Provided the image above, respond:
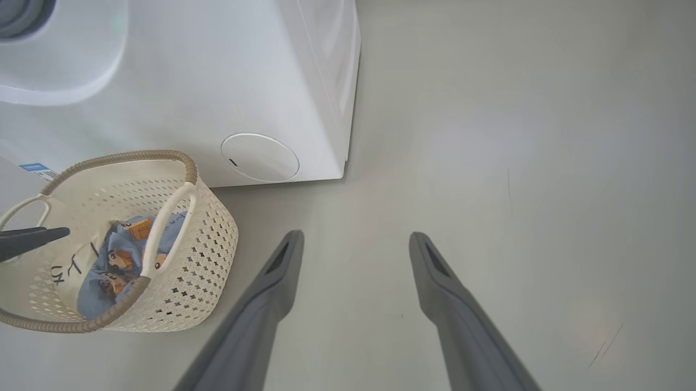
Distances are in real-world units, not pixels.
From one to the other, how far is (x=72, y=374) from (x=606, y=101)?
0.86 meters

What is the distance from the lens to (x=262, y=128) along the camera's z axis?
0.32 metres

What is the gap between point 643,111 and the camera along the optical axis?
35.8cm

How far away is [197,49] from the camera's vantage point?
238 mm

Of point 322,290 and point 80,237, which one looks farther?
point 80,237

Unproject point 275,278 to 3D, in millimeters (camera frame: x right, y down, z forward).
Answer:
(-20, 25, 76)

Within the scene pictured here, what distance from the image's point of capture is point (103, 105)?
30.8 centimetres

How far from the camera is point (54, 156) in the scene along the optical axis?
405 mm

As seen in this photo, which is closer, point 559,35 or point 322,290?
point 322,290

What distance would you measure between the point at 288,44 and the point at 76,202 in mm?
422

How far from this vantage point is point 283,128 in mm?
312

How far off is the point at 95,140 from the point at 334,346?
42.2 centimetres

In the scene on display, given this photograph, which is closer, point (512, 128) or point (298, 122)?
point (298, 122)

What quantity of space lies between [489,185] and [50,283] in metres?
0.61

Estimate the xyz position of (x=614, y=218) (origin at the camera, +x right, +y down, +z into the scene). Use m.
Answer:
(0.306, 0.030, 0.294)

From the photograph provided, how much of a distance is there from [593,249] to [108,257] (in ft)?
1.96

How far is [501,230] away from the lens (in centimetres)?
31.9

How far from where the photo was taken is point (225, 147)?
0.35m

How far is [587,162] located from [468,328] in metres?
0.40

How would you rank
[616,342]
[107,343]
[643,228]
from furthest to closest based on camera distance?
[107,343], [643,228], [616,342]

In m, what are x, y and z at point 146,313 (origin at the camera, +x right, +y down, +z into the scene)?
(-0.194, 0.118, 0.254)

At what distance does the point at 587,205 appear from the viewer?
12.19 inches

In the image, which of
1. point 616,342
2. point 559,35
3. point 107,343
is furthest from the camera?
point 559,35
